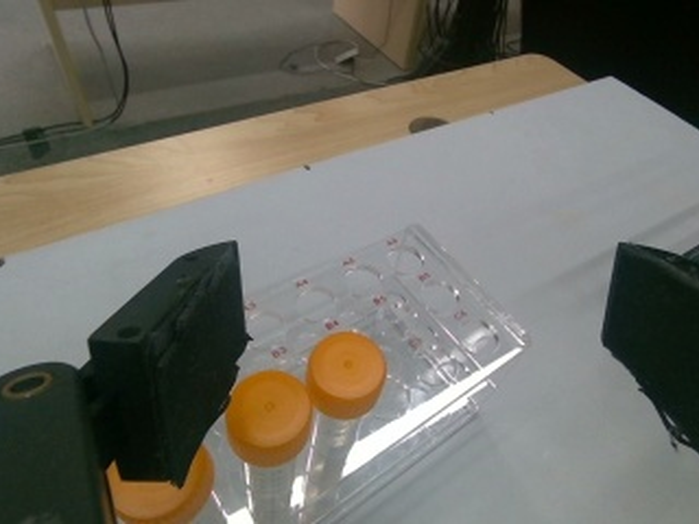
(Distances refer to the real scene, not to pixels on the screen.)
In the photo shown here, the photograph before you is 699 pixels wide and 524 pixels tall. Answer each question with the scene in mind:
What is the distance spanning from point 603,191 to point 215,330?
391 mm

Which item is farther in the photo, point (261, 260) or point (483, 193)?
point (483, 193)

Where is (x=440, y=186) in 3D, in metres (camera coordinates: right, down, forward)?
(0.071, -0.059, 0.366)

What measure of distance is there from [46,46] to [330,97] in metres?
1.03

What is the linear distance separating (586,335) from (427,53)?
1.73m

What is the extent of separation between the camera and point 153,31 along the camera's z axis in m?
1.93

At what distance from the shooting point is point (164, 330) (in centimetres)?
6.9

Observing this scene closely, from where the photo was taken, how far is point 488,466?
230mm

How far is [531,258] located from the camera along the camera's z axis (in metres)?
0.33

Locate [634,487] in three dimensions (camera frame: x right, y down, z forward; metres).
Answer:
(0.143, 0.114, 0.229)

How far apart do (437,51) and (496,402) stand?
1.64 m

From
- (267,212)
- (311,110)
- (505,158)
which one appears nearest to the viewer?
(267,212)

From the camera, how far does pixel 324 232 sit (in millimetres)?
321

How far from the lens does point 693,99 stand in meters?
0.97

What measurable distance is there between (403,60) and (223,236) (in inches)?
68.77

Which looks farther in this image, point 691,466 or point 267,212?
point 267,212

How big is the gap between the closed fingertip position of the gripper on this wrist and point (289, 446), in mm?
51

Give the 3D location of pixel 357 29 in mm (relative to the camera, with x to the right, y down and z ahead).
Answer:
(37, -1037, 2108)

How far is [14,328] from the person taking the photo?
0.837ft

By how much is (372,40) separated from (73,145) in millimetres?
1232

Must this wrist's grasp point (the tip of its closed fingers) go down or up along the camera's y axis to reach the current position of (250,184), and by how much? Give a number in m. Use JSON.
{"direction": "up", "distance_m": 0.058}

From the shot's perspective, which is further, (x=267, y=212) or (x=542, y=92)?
(x=542, y=92)

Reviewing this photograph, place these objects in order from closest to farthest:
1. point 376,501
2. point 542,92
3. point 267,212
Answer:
1. point 376,501
2. point 267,212
3. point 542,92

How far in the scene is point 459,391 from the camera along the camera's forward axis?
18.1 cm

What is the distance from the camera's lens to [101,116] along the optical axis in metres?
1.50

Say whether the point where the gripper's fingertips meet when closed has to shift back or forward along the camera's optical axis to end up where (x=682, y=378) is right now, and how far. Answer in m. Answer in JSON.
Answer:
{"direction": "back", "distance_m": 0.036}

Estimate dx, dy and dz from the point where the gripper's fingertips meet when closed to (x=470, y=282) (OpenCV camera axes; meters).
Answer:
(0.039, 0.007, 0.100)
